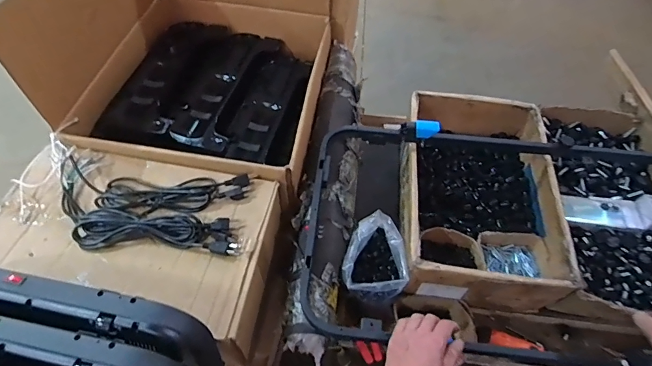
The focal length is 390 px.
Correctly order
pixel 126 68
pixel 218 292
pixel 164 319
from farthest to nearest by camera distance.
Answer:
pixel 126 68 → pixel 218 292 → pixel 164 319

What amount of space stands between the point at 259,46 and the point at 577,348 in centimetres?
117.3

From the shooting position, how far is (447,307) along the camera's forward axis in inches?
36.44

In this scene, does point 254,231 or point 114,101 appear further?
point 114,101

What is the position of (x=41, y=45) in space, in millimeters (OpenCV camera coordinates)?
(-576, -279, 788)

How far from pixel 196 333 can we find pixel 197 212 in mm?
274

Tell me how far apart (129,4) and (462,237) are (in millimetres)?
1048

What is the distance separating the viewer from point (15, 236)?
0.75 meters

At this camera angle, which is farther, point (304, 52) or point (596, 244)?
point (304, 52)

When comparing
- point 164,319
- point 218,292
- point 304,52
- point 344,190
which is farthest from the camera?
point 304,52

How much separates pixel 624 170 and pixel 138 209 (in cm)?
118.5

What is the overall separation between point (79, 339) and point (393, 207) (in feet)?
2.71

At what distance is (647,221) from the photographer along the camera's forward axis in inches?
37.32

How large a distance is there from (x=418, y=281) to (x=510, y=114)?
56.5 cm

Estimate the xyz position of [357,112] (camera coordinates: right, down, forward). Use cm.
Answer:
(8.5, -19.1, 106.3)

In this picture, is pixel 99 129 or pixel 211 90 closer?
pixel 99 129

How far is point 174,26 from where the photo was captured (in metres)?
1.19

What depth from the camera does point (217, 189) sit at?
2.683 ft

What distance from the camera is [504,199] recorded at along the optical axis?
3.415 feet

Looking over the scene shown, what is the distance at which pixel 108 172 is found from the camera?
0.84m

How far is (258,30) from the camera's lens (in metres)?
1.22

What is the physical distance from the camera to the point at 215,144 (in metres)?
0.96

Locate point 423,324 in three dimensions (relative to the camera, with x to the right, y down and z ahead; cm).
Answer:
(15.7, 23.0, 63.7)
